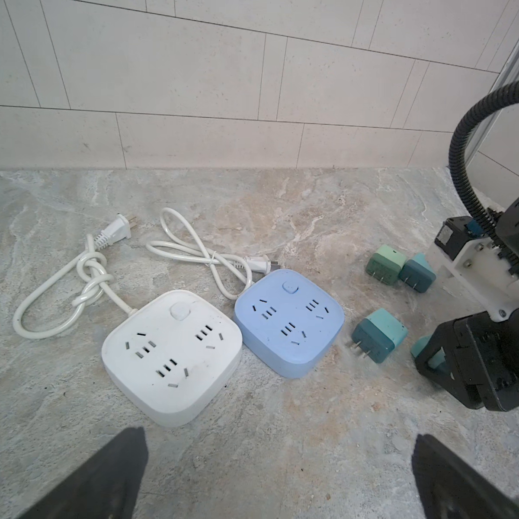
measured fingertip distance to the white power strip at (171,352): 17.7 cm
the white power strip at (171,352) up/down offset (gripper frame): down 7.6 cm
